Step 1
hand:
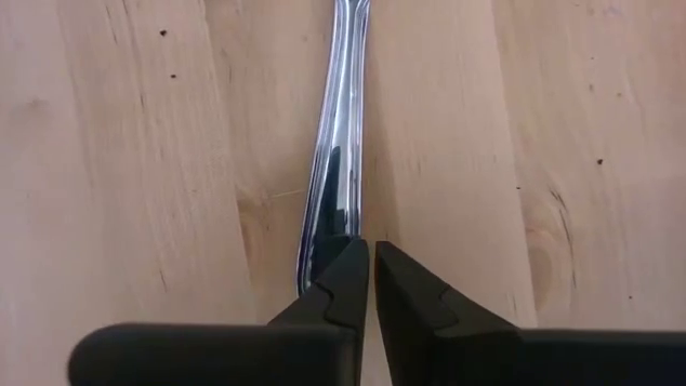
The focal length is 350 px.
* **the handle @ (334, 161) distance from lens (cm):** 10.0
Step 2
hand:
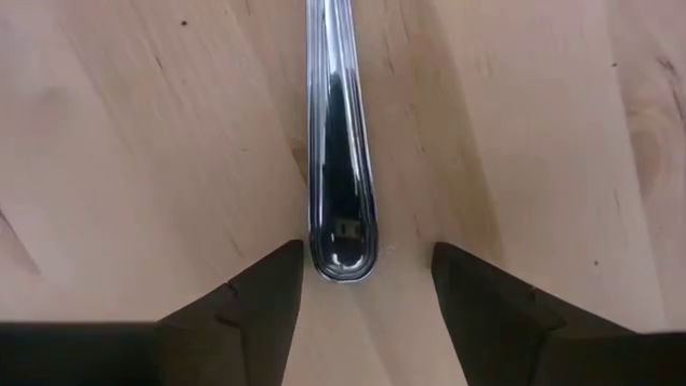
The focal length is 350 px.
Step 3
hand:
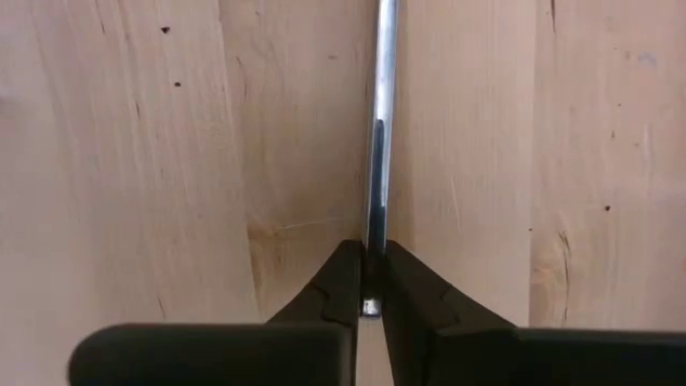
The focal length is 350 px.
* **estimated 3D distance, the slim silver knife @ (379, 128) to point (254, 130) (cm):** 3.2
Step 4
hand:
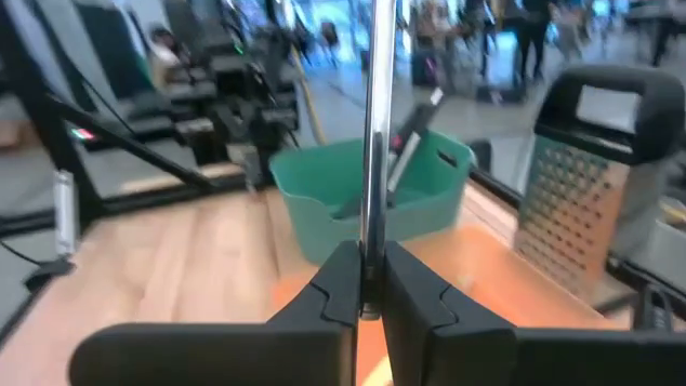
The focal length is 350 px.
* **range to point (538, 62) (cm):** 400.7
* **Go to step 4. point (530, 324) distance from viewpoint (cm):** 35.2
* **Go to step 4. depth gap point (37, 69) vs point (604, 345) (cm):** 54.2
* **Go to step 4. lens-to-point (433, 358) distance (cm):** 6.0
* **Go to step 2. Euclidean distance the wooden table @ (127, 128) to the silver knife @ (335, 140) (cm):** 6.4
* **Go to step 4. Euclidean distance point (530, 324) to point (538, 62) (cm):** 449.8
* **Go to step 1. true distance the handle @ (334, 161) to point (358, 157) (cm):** 0.7
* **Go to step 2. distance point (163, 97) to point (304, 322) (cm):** 8.3
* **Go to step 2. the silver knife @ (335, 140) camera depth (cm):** 10.1
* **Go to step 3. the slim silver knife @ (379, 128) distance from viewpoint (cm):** 9.3
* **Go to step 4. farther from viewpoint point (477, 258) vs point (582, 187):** point (477, 258)
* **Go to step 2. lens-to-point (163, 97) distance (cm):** 10.3
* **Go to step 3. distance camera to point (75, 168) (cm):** 8.4
